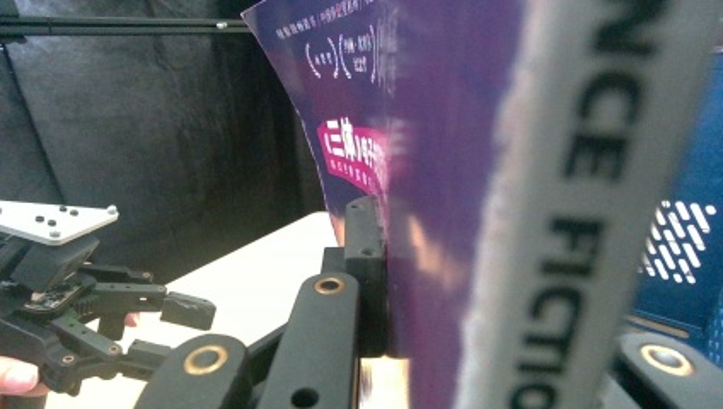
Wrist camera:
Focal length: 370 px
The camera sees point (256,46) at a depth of 137.4 cm.
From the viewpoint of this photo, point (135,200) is 115.2 cm away.
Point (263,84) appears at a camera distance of 143.0 cm.
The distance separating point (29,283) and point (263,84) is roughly 131.6 cm.
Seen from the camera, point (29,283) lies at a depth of 23.0 cm.
